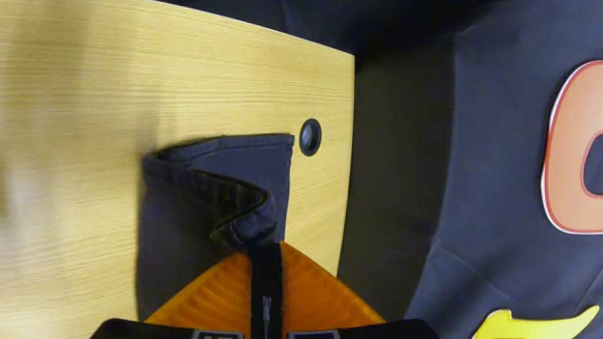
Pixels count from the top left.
Q1. what's the real distance the spot at pixel (246,36) to the spot at pixel (347,9)
I need it in centimetres. Roughly is fine.
A1. approx. 34cm

Q2. Estimate how far from the lens the spot at pixel (42,254) is. I need it in centimetres. Roughly is fine.
A2. approx. 17cm

Q3. nearer the camera? the spot at pixel (246,36) or the spot at pixel (408,173)
A3. the spot at pixel (246,36)

Q4. Of the two, the spot at pixel (8,94) and the spot at pixel (347,9), which is closest to the camera?
A4. the spot at pixel (8,94)

Q5. distance from camera to the spot at pixel (298,113), in centimetres? Roughly is fine.
A5. approx. 41cm

